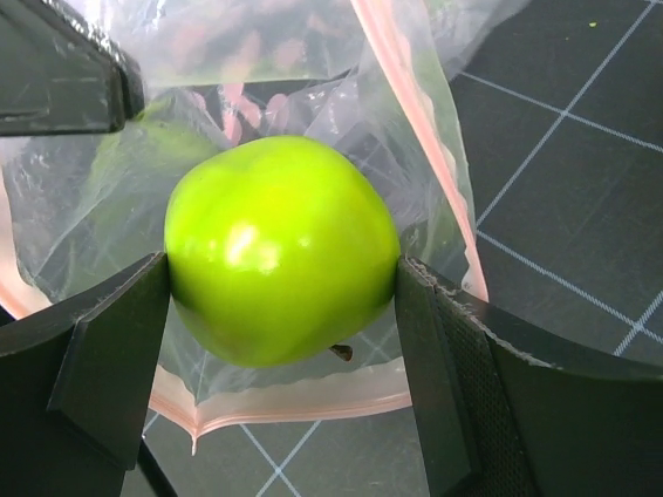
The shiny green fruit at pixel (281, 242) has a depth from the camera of 12 centimetres.
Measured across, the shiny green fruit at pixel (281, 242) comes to 7 centimetres.
